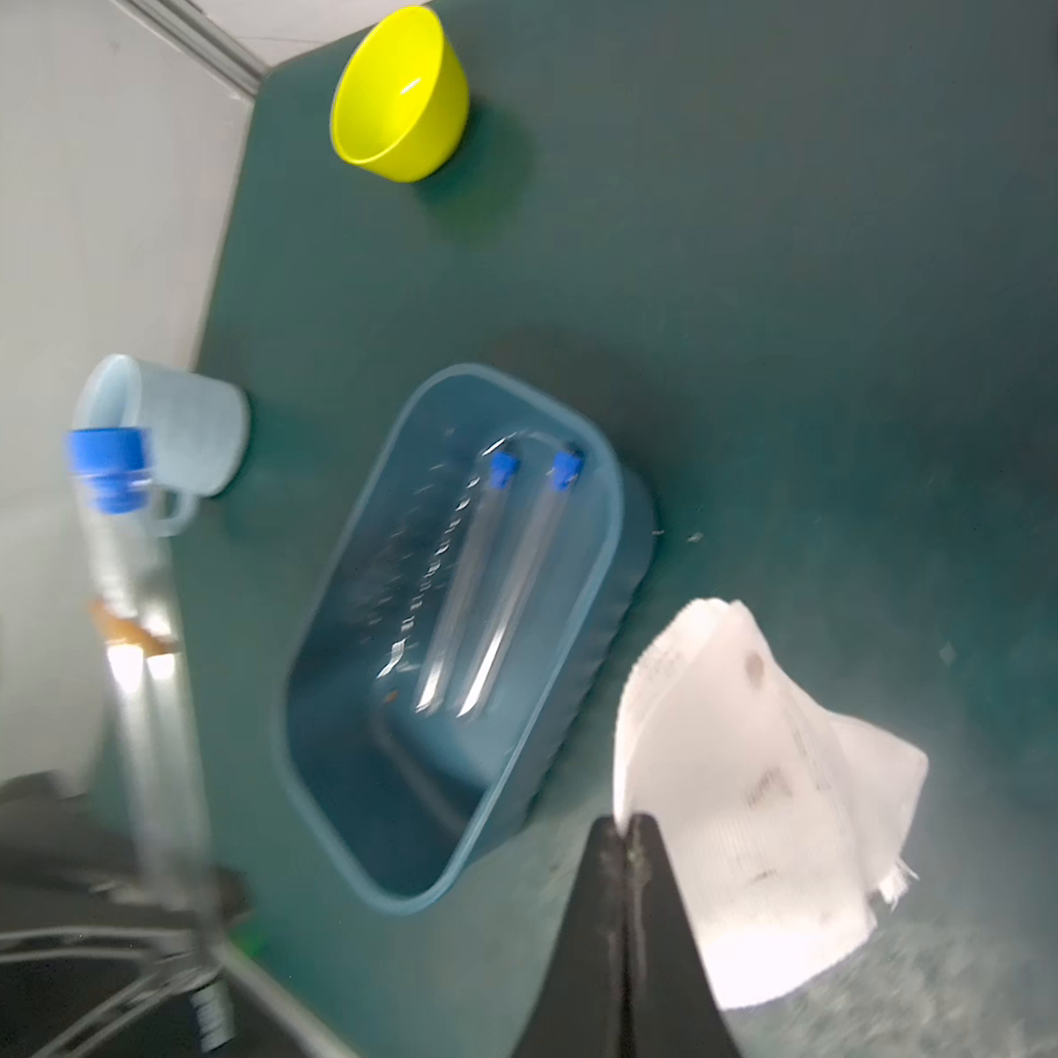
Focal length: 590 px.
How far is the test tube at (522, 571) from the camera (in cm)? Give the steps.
Actual size ≈ 16.5 cm
Opposite edges: (465, 716), (571, 450)
Apparent size = √((571 - 465)² + (716 - 450)²) = 286 px
Depth = focal length · actual size / apparent size = 590 · 16.5 / 286 = 34.0 cm
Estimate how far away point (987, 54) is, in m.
0.29
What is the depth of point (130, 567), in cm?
15.2
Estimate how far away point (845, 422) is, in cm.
29.0
